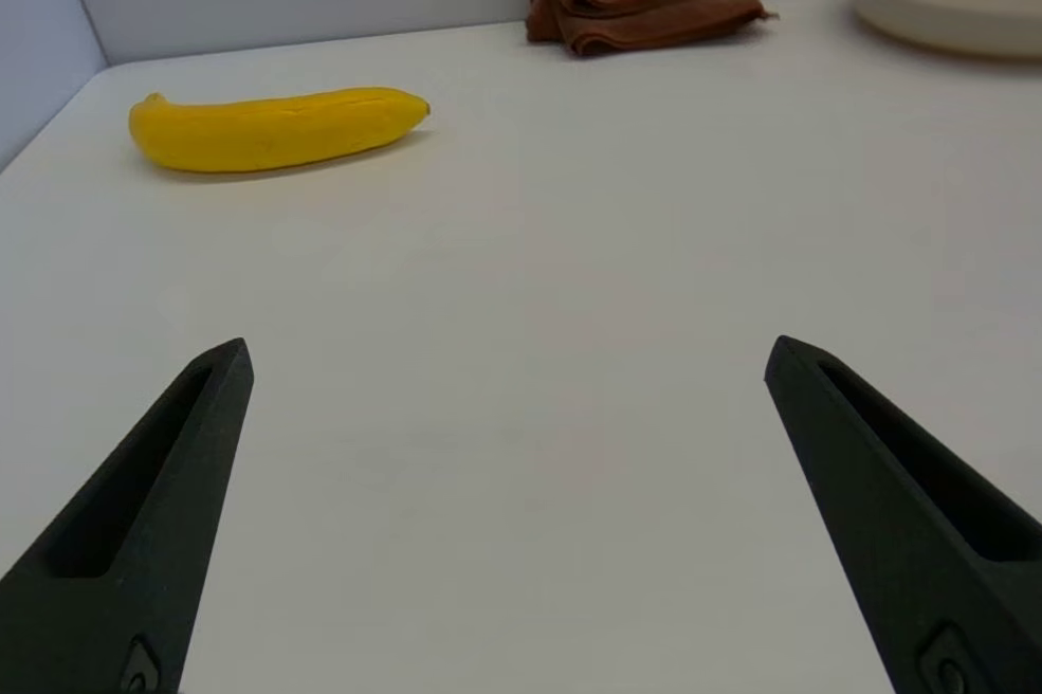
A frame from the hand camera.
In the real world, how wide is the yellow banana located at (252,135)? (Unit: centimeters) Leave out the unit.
3.8
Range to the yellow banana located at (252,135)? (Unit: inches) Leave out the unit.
15.2
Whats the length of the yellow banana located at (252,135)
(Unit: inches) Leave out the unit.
6.6
